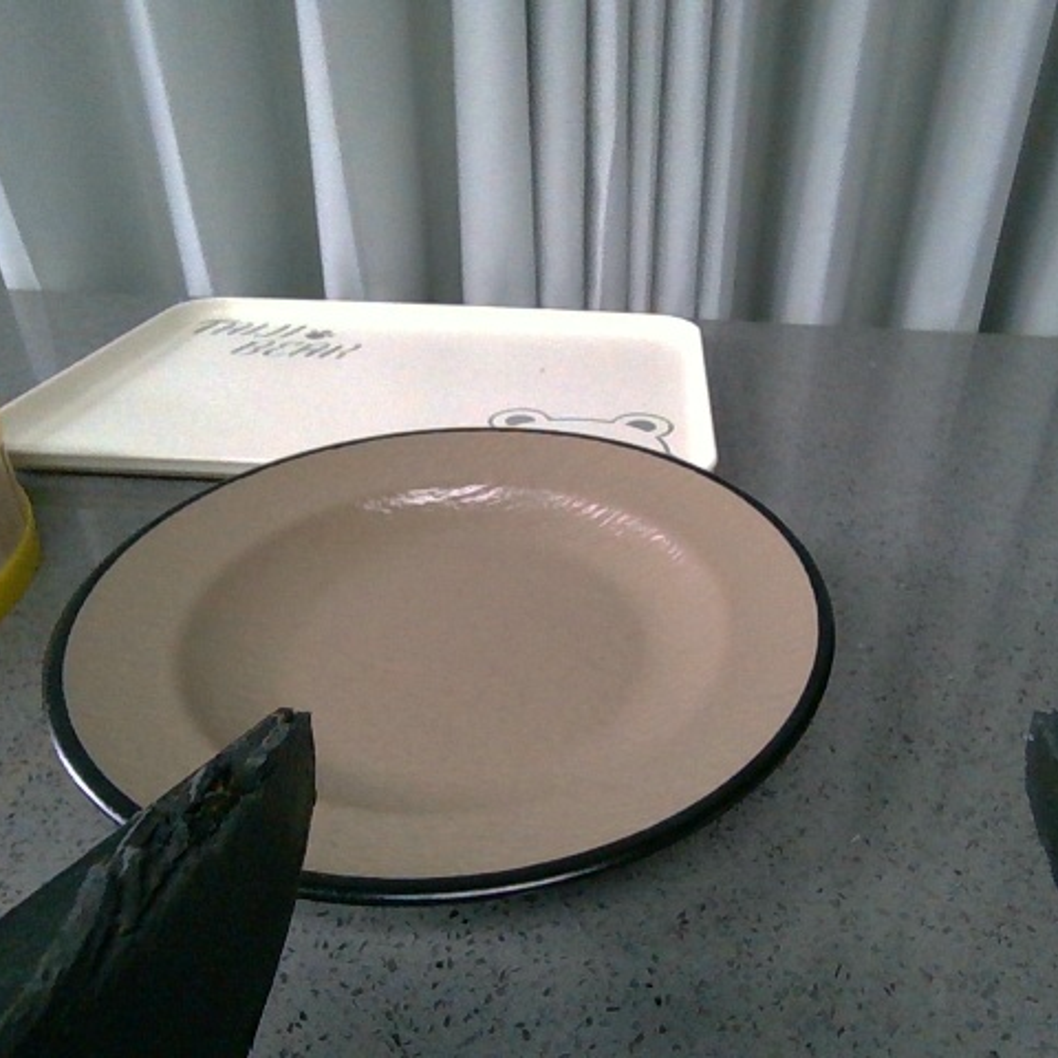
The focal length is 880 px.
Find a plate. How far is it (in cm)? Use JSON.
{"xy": [448, 638], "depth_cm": 30.2}
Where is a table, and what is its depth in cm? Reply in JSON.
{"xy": [1021, 508], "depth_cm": 42.6}
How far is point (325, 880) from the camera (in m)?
0.178
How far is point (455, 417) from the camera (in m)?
0.507
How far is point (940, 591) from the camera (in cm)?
36.0
